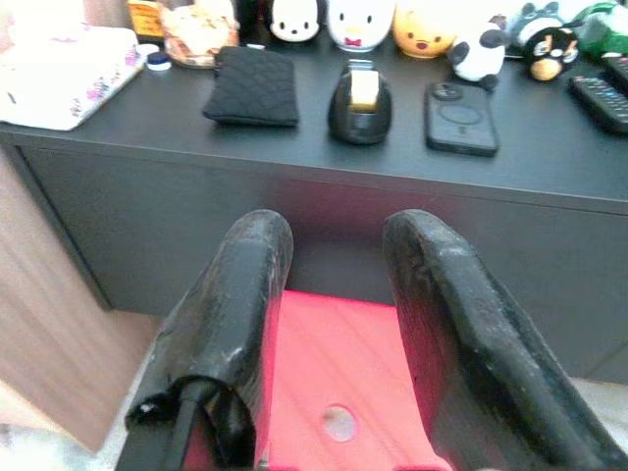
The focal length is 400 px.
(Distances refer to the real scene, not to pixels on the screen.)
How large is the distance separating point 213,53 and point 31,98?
224mm

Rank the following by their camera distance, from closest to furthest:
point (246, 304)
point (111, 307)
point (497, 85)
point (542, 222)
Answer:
point (246, 304), point (542, 222), point (497, 85), point (111, 307)

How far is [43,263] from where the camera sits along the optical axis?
1.710ft

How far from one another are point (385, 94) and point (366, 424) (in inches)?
12.12

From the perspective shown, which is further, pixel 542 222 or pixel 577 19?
pixel 577 19

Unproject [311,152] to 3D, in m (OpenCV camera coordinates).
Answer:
(0.001, -0.084, 0.401)

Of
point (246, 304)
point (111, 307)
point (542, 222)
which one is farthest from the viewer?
point (111, 307)

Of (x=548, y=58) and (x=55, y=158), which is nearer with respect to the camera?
(x=55, y=158)

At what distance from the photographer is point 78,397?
24.72 inches

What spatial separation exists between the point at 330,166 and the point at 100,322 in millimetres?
502

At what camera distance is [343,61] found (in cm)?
56.5

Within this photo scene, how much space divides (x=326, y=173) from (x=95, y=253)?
35.5 centimetres

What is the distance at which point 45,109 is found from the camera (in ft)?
1.300

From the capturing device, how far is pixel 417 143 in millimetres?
416

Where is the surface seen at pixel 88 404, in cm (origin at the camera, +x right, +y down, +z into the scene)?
(-36.5, 27.9, 65.5)

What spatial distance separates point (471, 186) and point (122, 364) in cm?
68.5

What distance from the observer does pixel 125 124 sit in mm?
426

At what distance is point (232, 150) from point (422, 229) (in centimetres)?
34.8

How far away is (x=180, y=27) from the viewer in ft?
1.654

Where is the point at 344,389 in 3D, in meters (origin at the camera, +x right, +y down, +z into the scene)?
(0.031, 0.136, 0.350)

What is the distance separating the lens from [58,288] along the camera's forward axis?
1.821 ft

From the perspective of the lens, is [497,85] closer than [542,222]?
No

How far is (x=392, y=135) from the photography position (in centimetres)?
42.5
